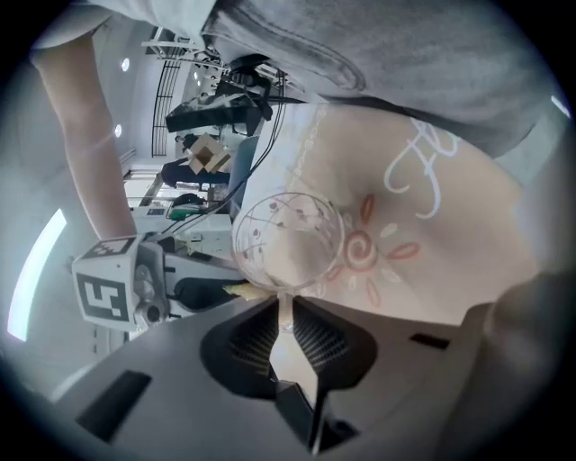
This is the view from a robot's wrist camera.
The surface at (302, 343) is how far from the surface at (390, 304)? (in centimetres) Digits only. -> 10
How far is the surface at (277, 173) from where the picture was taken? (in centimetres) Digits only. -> 30
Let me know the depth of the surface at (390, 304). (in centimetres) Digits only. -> 11
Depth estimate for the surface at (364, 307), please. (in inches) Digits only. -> 6
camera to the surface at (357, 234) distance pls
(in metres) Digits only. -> 0.15
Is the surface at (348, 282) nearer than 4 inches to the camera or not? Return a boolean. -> false
